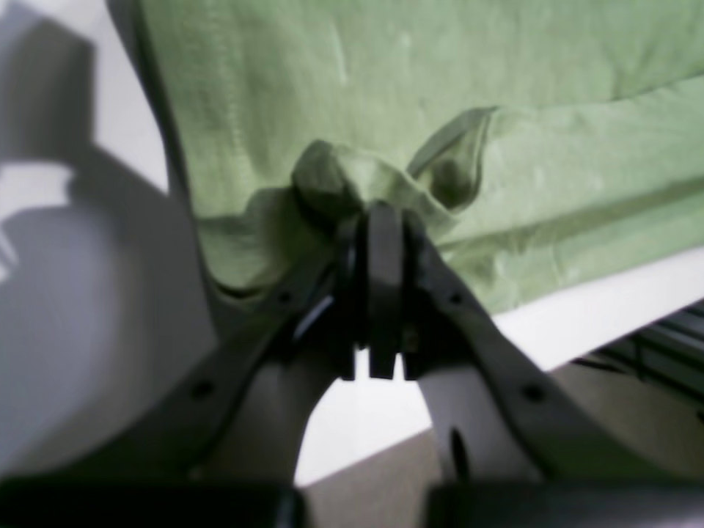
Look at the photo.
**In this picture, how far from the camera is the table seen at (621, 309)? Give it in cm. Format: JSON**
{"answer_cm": 20}

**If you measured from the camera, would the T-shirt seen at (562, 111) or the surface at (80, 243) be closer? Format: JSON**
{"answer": "surface at (80, 243)"}

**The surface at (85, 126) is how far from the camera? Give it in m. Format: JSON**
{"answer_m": 0.12}

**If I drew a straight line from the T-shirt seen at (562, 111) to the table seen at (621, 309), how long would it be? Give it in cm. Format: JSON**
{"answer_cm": 11}

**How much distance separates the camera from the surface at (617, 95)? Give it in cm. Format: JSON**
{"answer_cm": 18}

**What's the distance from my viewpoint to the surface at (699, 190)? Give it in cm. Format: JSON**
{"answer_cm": 20}

